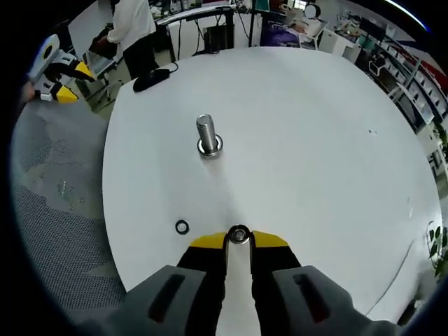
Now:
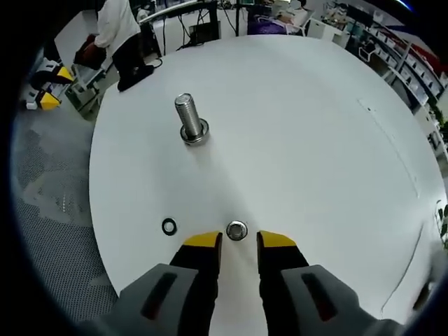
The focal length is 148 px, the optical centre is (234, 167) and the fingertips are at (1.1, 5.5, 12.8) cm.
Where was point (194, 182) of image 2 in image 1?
[207, 190]
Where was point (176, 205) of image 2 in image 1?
[188, 209]
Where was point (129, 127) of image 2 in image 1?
[145, 131]
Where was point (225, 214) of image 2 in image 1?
[229, 218]
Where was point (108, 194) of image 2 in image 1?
[122, 193]
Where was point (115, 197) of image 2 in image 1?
[129, 197]
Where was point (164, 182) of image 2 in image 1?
[178, 188]
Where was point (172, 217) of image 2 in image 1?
[185, 219]
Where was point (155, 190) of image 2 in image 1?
[169, 194]
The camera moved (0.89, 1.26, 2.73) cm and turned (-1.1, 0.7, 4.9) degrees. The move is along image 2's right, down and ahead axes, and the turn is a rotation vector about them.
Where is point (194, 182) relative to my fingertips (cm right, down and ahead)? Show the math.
Match in image 1: (207, 190)
Lens distortion: small
With the camera's turn undone = (207, 190) rotated by (1.1, -0.7, -4.9) degrees = (207, 189)
Disparity in x = 207 - 194 = 13 px
Pixels from centre = 207 - 234 = -27 px
Depth = (focal length * move right - pixels from centre * move ahead) / disparity = (148 * 0.89 - (-27) * 2.73) / 13 = (131.72 - (-73.71)) / 13 = 205.43 / 13 = 15.8 cm
Right of the camera = (x - centre x) * depth / focal length = (194 - 234) * 15.8 / 148 = -4.3 cm
Down from the camera = (y - centre y) * depth / focal length = (182 - 167) * 15.8 / 148 = 1.6 cm
Offset = (right, down, depth) - fingertips = (-4.3, 1.6, 15.8) - (1.1, 5.5, 12.8) = (-5.4, -3.9, 3.0) cm
If I closed now, would that point be between the fingertips? no
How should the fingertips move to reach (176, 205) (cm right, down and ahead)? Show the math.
Match in image 1: (188, 209)
Lens distortion: too large to triangulate
Depth by eye ~ 15.0 cm
Right of the camera ~ -6.4 cm
Down from the camera ~ 4.2 cm
Offset = (right, down, depth) - fingertips = (-6.4, 4.2, 15.0) - (1.1, 5.5, 12.8) = (-7.5, -1.3, 2.2) cm
If I closed now, would that point be between the fingertips? no
